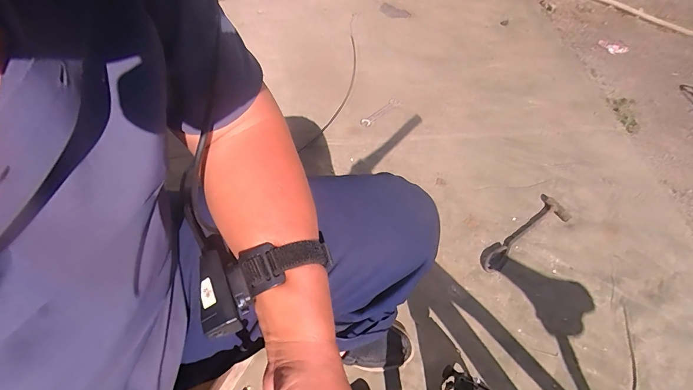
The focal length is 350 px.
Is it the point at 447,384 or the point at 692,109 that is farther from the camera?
the point at 692,109

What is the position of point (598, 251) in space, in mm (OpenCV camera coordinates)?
(601, 134, 845)

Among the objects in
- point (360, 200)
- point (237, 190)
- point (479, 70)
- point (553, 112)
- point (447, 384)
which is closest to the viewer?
point (237, 190)

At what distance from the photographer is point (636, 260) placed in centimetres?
83.4

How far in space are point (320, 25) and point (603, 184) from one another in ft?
3.509

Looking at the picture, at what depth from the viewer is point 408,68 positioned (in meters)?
1.211

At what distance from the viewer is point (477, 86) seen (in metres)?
1.162

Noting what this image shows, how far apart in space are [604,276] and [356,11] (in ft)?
3.884

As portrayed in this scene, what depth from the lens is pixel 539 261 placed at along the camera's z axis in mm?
840

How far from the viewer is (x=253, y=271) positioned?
29.0 cm

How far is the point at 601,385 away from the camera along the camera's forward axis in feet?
2.312

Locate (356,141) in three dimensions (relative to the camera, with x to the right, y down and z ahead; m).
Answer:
(0.028, -0.153, 1.019)

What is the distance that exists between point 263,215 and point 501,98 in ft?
3.392

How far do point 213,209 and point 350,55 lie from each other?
1075 mm

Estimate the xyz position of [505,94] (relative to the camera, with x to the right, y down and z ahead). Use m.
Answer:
(0.504, -0.318, 1.121)

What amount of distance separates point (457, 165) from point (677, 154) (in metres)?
0.628

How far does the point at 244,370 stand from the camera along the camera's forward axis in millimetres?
688

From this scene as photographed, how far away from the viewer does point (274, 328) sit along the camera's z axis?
0.933 feet

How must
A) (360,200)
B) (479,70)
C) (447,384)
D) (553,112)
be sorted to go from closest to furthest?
(360,200), (447,384), (553,112), (479,70)

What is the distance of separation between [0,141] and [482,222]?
0.895 meters

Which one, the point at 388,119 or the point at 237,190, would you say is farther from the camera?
the point at 388,119

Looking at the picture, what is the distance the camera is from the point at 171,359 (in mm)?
302
